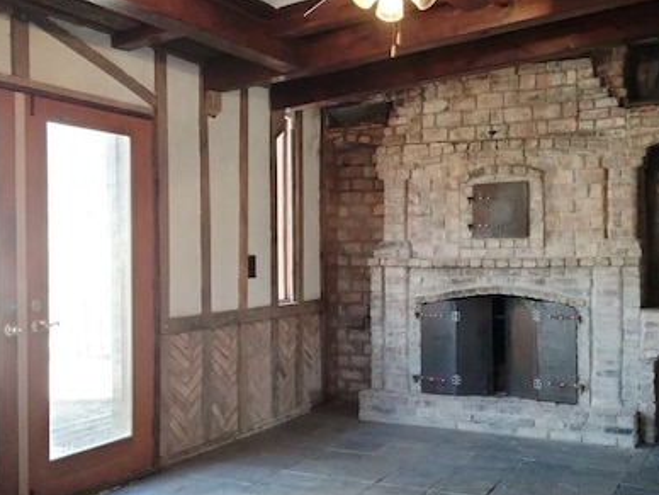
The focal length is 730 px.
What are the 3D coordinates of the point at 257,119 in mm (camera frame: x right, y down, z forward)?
(-574, -1015, 5899)

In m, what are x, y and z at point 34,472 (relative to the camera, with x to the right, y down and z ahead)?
(-1.58, 1.21, 3.95)

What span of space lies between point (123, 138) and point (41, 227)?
0.87 metres

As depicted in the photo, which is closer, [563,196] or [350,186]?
[563,196]

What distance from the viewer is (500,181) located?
5843mm

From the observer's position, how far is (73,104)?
4.22m

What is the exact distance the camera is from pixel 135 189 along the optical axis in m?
4.64

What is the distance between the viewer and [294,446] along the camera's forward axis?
5.36 meters

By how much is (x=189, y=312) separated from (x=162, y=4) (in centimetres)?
214

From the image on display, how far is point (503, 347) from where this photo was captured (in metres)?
6.06

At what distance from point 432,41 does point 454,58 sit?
2.68ft

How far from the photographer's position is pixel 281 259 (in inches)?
254

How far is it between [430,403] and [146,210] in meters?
2.82

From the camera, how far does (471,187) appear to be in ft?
19.5

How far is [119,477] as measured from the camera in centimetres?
449

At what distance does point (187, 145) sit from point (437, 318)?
2430mm

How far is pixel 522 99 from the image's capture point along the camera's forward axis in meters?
5.72

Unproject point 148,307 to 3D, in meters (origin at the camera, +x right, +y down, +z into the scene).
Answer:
(-1.16, 0.38, 4.74)

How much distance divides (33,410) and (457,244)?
3447mm

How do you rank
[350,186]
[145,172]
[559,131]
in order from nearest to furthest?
[145,172] < [559,131] < [350,186]

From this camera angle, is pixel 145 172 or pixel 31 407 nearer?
pixel 31 407

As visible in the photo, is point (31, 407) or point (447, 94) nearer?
point (31, 407)

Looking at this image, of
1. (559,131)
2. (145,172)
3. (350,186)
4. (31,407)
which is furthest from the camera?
(350,186)
